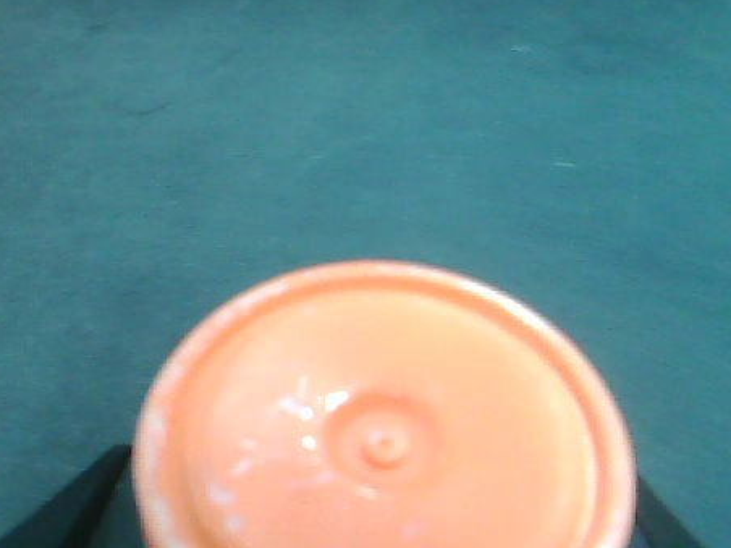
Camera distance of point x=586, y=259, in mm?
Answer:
About 431 millimetres
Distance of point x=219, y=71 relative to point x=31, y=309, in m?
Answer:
About 0.216 metres
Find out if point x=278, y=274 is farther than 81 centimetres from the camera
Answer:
No
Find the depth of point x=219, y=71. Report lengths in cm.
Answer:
About 53.7 centimetres
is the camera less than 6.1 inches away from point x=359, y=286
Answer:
Yes
